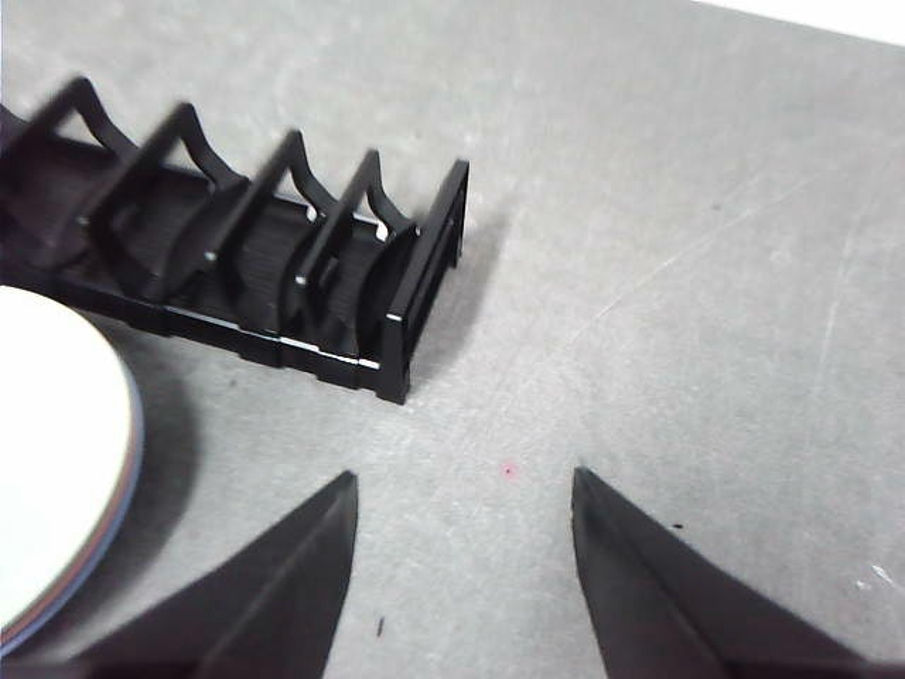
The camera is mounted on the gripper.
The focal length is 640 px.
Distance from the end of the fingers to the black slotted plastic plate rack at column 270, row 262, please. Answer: 30.9 centimeters
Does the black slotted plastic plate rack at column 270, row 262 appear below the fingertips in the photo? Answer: no
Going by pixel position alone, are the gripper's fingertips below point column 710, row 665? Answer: no
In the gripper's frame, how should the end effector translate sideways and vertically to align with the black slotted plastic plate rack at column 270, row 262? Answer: 12.0 centimeters left; 2.8 centimeters down
